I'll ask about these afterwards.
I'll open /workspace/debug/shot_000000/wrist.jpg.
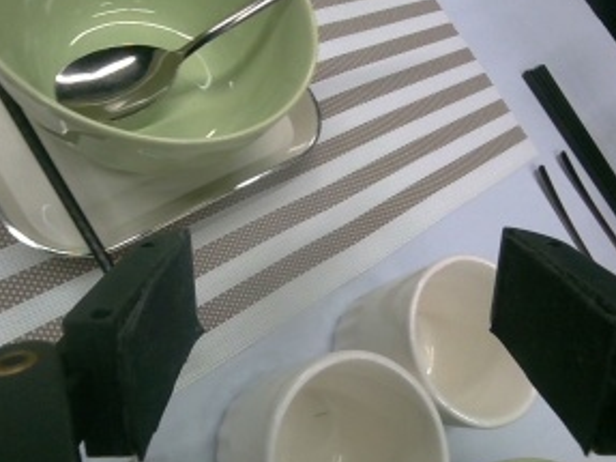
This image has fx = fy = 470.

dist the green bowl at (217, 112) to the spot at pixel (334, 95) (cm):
8
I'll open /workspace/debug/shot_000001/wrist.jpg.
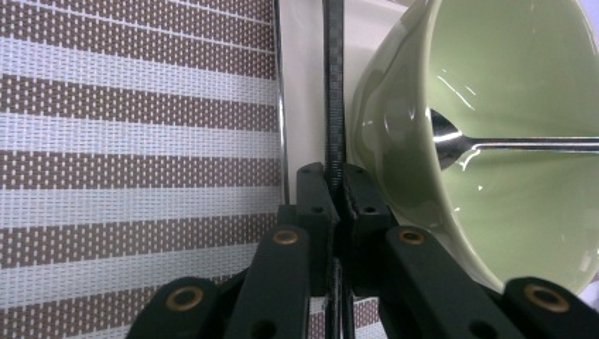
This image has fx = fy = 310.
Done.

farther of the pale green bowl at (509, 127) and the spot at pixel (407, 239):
pale green bowl at (509, 127)
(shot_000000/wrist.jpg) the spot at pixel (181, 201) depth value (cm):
21
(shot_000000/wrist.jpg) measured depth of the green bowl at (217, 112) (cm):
22
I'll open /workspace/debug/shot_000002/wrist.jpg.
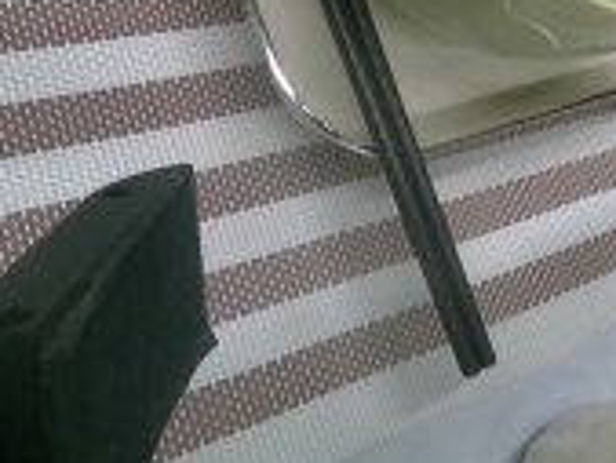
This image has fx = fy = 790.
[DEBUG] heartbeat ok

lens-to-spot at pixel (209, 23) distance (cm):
19
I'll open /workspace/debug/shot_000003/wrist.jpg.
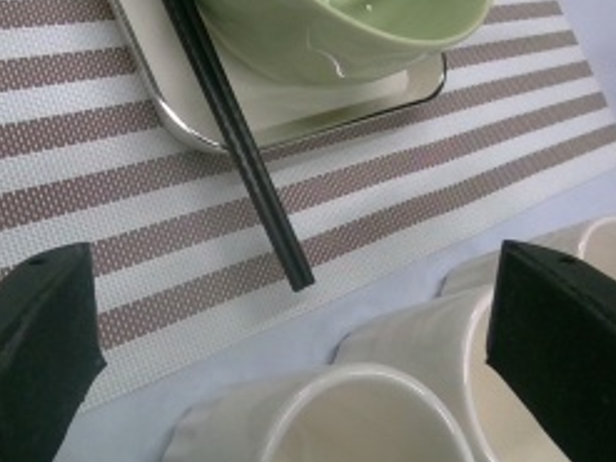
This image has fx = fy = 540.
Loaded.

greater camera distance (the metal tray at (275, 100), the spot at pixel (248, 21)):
metal tray at (275, 100)
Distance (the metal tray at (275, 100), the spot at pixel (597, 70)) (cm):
27
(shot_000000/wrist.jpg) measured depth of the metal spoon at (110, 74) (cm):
18
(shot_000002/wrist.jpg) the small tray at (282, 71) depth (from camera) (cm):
18
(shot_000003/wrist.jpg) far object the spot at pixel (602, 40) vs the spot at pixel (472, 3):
spot at pixel (602, 40)
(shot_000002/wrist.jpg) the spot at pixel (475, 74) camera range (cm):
21
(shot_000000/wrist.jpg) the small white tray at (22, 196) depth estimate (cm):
18
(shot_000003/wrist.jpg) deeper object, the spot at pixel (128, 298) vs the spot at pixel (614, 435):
spot at pixel (128, 298)
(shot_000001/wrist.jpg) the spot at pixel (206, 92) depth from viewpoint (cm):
12
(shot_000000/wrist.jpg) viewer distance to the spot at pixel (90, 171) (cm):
20
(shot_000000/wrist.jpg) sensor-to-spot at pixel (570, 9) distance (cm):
42
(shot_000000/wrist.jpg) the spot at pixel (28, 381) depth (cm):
6
